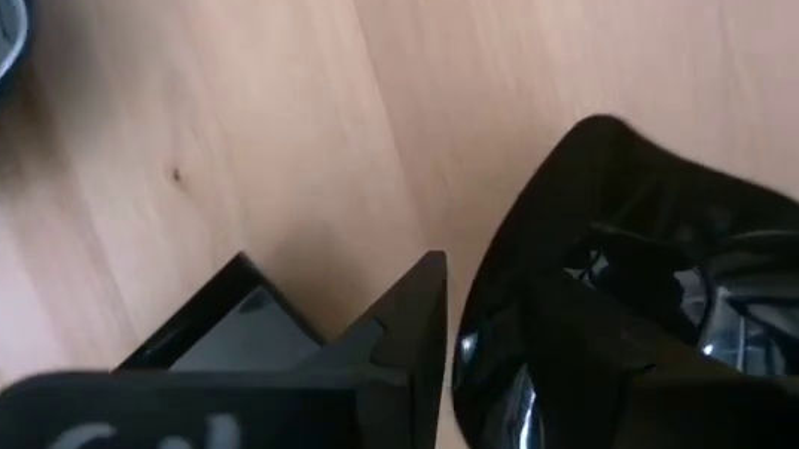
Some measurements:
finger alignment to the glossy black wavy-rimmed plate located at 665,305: Right by 0.04 metres / down by 0.00 metres.
